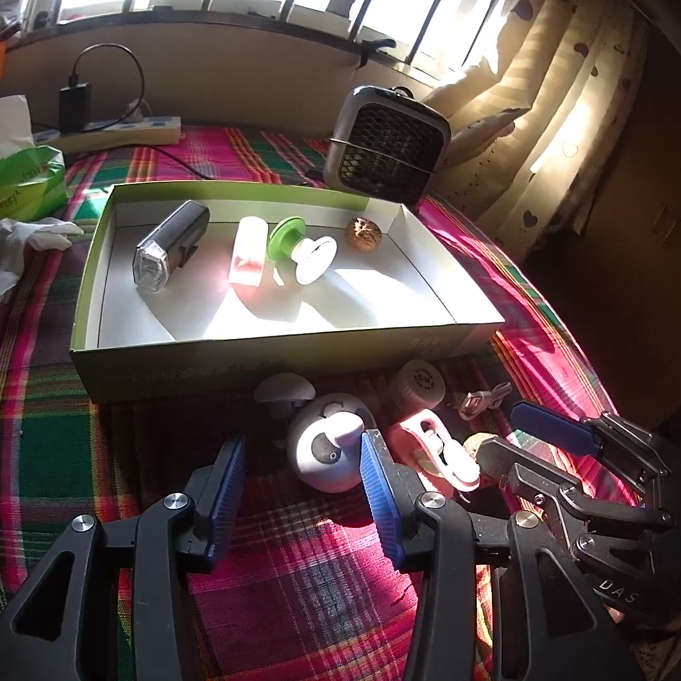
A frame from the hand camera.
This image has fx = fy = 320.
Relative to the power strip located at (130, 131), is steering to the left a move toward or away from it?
toward

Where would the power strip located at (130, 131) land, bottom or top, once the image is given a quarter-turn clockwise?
top

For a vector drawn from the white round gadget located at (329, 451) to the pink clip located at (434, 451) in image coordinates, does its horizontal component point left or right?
right

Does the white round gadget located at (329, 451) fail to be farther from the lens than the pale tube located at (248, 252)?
yes

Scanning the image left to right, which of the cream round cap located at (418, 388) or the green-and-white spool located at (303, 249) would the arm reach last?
the cream round cap

